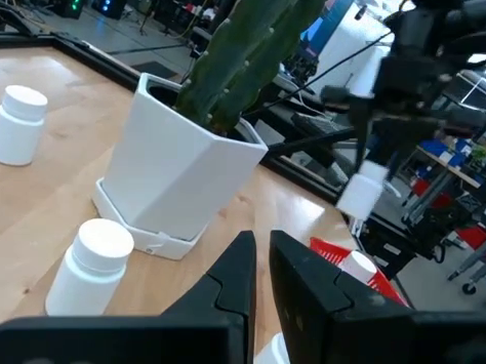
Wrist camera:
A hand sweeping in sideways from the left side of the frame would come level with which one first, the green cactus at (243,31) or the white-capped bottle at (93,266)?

The white-capped bottle.

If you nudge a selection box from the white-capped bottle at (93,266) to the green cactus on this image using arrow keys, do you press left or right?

Right.

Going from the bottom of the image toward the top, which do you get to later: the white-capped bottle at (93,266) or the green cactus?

The green cactus.

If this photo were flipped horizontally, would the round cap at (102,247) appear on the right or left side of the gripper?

Right.

